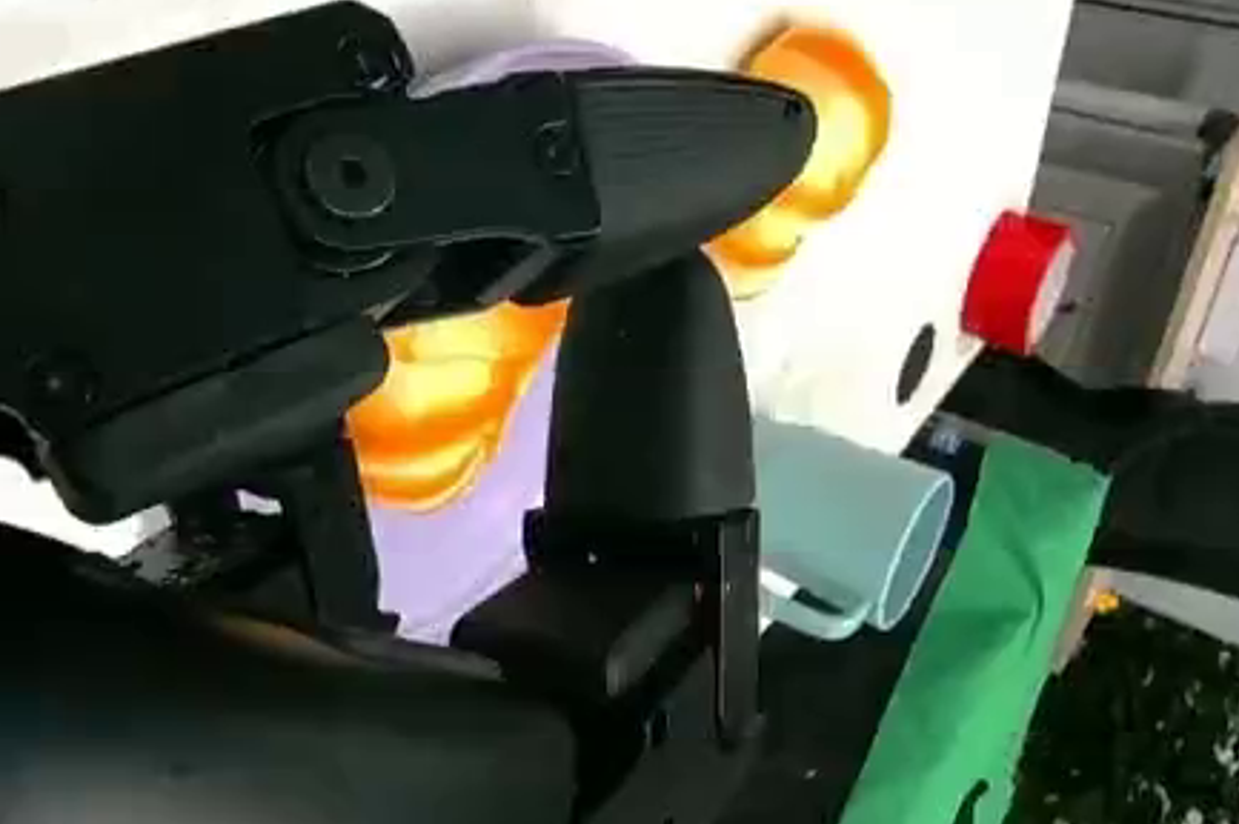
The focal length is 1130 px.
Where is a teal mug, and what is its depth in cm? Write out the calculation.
Pixel: (848, 533)
Edge pixels: (800, 631), (860, 446)
Size in the image = sqrt((860 - 800)^2 + (631 - 446)^2) = 194 px
Actual size: about 9.1 cm
Depth = focal length * actual size / size in the image = 1130 * 9.1 / 194 = 53.0 cm
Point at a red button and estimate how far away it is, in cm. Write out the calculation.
Pixel: (1017, 284)
Edge pixels: (997, 348), (1036, 216)
Size in the image = sqrt((1036 - 997)^2 + (348 - 216)^2) = 138 px
Actual size: about 9.3 cm
Depth = focal length * actual size / size in the image = 1130 * 9.3 / 138 = 76.2 cm
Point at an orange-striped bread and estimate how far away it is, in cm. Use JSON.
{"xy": [424, 416], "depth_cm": 27.2}
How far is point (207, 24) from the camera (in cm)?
22.0
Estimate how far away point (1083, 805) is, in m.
3.776
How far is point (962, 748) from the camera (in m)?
1.001
